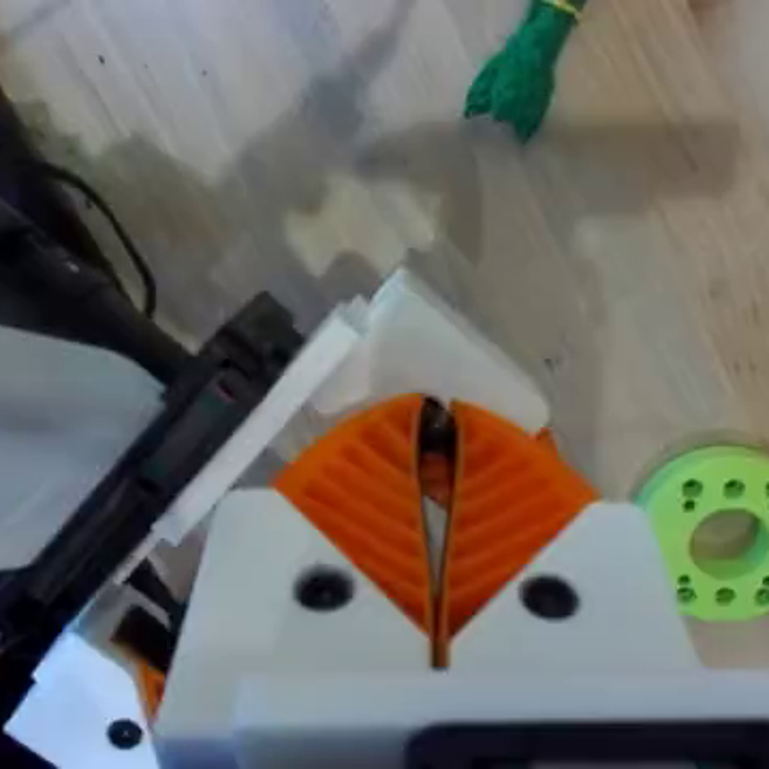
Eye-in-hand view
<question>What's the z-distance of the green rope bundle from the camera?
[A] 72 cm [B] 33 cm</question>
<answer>[B]</answer>
